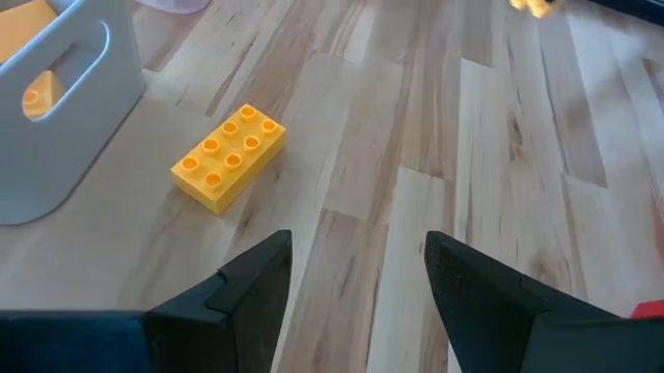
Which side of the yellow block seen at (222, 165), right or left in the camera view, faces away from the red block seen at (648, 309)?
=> Left
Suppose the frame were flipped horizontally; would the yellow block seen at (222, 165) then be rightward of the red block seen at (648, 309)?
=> Yes
